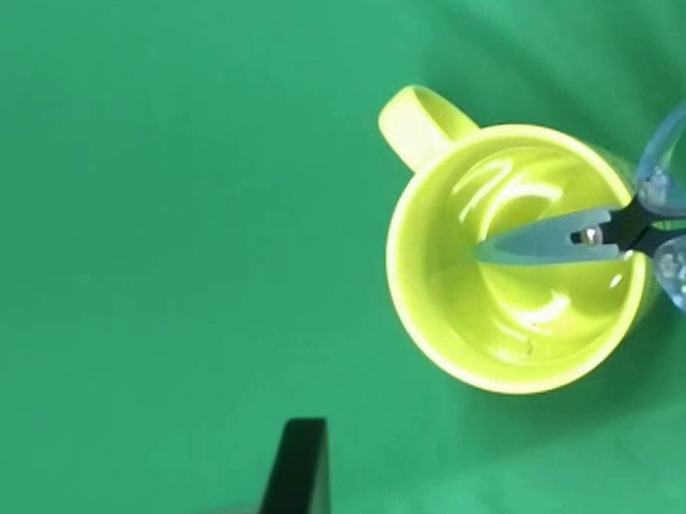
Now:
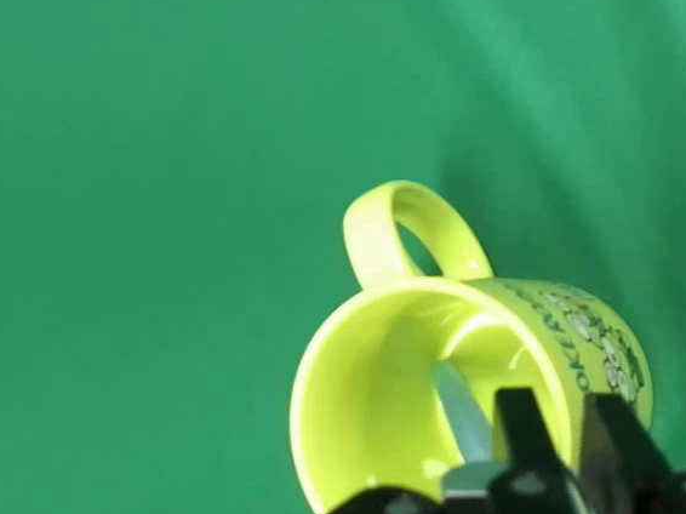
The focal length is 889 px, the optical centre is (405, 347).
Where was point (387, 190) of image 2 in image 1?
[406, 91]
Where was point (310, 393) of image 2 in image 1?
[405, 263]
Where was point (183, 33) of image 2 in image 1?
[159, 53]
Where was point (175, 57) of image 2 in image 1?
[157, 77]
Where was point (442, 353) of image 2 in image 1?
[480, 235]
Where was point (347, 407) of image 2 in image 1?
[428, 281]
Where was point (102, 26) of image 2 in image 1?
[79, 72]
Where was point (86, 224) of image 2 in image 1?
[114, 252]
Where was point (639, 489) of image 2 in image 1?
on the gripper
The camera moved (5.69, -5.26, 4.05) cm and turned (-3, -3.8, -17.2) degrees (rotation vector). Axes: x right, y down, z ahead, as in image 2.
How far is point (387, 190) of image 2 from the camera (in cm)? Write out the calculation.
In image 1: (406, 91)
Lens distortion: small
Corrected for the turn = (406, 91) rotated by (3, 3.8, 17.2) degrees = (549, 60)
Shift in x = 549 − 387 = 162 px
Pixels from centre = 549 − 405 = 144 px
Depth = (focal length × move right − pixels from centre × move ahead) / shift = (889 × 5.69 − 144 × 4.05) / 162 = (5058.41 − 583.2) / 162 = 4475.21 / 162 = 27.6 cm
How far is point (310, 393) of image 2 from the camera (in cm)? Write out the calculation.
In image 1: (405, 263)
Lens distortion: small
Corrected for the turn = (405, 263) rotated by (3, 3.8, 17.2) degrees = (495, 229)
Shift in x = 495 − 310 = 185 px
Pixels from centre = 495 − 405 = 90 px
Depth = (focal length × move right − pixels from centre × move ahead) / shift = (889 × 5.69 − 90 × 4.05) / 185 = (5058.41 − 364.5) / 185 = 4693.91 / 185 = 25.4 cm
